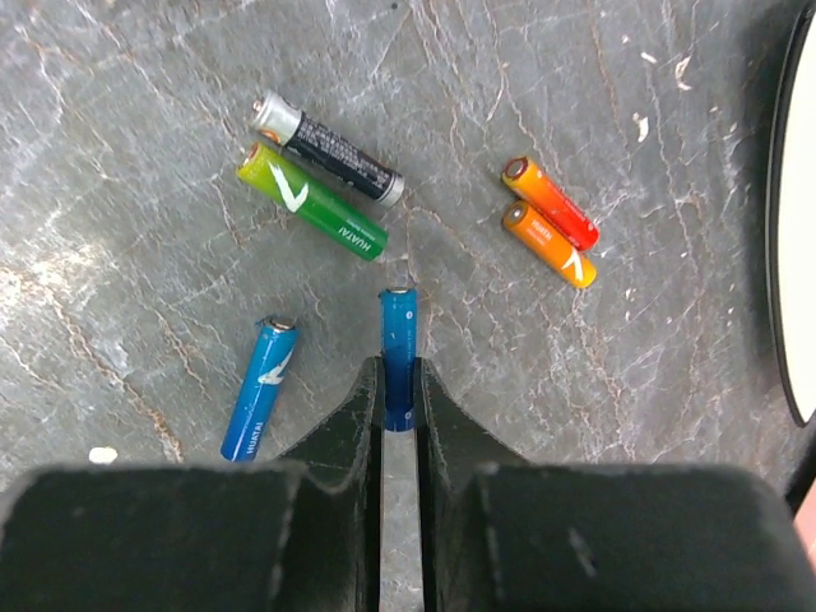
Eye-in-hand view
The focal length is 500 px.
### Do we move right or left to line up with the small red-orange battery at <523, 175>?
right

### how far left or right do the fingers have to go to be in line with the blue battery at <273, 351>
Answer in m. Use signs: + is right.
-0.034

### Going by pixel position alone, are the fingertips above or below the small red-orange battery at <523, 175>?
below

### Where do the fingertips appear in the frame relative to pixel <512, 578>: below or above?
above

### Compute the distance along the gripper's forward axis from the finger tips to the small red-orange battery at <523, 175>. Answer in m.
0.045

